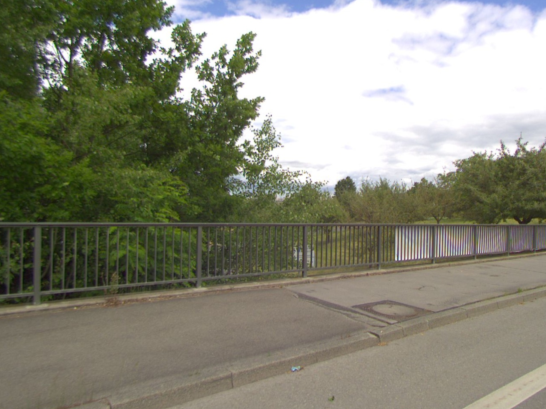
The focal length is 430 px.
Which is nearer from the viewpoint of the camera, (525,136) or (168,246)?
(168,246)

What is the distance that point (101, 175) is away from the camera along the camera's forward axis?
731 centimetres

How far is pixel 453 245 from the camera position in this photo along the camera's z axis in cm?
1141

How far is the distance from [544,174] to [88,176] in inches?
956

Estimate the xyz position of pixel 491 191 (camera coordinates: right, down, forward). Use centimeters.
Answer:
(1408, -83, 2649)

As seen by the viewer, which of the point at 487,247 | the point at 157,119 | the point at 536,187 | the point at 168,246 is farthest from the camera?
the point at 536,187

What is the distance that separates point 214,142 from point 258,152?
1.50m

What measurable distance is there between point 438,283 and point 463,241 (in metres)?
4.42

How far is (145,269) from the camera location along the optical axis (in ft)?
21.2

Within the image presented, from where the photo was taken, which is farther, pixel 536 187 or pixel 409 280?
pixel 536 187

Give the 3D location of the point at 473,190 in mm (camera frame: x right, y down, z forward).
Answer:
(13832, -964, 28542)

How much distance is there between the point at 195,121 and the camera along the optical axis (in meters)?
8.54

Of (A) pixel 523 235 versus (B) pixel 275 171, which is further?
(A) pixel 523 235

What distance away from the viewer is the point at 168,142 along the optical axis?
966 centimetres

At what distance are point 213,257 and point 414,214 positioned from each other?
32.4 metres

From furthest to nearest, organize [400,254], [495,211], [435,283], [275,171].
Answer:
1. [495,211]
2. [275,171]
3. [400,254]
4. [435,283]

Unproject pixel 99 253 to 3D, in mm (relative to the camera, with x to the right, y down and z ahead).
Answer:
(-2771, 774, 7113)

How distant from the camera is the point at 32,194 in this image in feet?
22.9

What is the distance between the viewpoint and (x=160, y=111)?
8.58m

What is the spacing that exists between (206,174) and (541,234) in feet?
40.7

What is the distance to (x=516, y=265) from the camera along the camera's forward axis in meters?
11.0

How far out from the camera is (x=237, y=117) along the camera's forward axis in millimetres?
8655

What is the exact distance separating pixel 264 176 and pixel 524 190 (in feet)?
61.6
